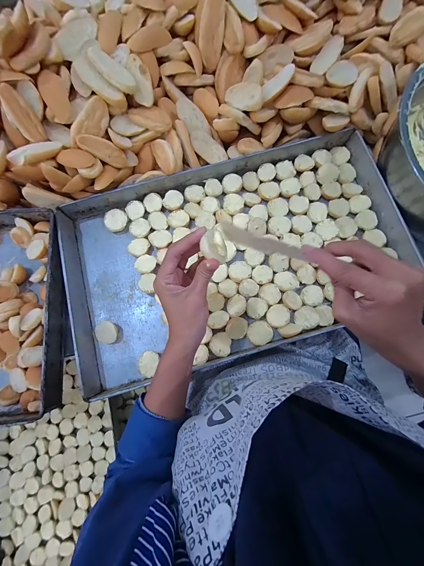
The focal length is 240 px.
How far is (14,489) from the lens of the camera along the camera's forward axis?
63.5 cm

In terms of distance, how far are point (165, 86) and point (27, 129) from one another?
0.26 m

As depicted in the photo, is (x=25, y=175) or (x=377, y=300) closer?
(x=377, y=300)

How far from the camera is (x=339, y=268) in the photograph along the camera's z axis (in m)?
0.23

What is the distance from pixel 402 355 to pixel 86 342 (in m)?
0.46

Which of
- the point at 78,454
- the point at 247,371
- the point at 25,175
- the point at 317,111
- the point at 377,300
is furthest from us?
the point at 78,454

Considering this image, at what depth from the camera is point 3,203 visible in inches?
17.55

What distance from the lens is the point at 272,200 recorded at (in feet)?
1.62

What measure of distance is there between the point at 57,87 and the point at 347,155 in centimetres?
55.4

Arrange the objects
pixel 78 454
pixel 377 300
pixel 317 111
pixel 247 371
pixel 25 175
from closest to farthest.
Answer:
pixel 377 300 < pixel 247 371 < pixel 25 175 < pixel 317 111 < pixel 78 454

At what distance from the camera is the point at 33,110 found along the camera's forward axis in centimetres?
41.4

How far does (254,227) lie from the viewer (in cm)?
47.5

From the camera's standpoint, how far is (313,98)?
1.475 ft

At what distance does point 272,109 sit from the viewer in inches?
17.97

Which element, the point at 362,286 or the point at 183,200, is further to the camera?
the point at 183,200

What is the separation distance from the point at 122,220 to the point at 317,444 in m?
0.47

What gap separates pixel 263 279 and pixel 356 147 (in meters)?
0.33

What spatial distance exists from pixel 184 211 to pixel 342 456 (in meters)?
0.44

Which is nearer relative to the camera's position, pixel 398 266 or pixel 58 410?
pixel 398 266

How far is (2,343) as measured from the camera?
0.42 meters

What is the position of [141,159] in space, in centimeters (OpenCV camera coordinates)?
(-14.1, -24.6, 48.5)

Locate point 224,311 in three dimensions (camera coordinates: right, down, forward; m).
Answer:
(0.024, 0.054, 0.452)

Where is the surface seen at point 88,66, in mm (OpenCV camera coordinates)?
(-211, -367, 414)
